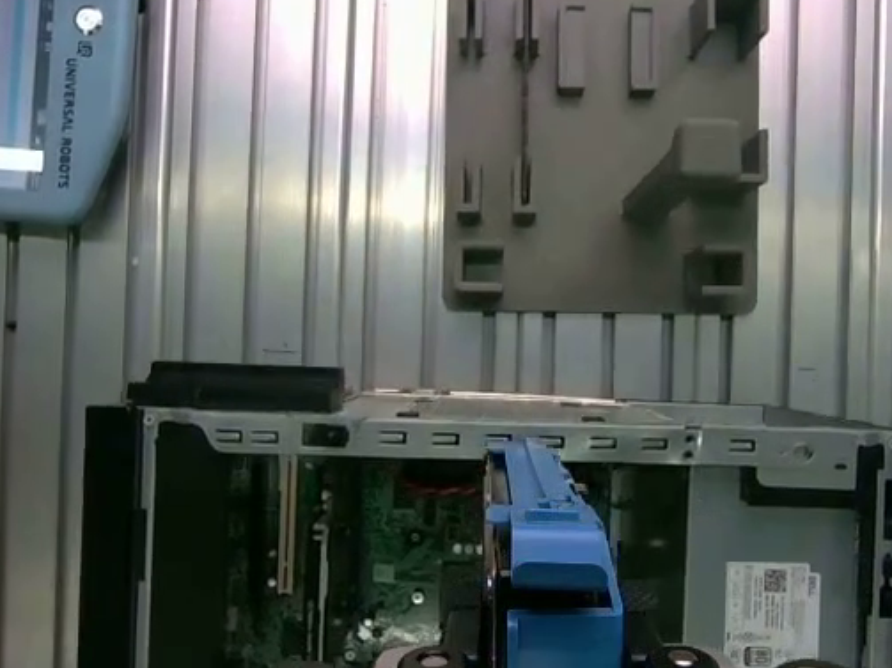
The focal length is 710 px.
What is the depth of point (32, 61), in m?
0.431
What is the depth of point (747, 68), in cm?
46.9
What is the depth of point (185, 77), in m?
0.469
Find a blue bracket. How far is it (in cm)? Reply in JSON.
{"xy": [564, 610], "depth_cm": 12.9}
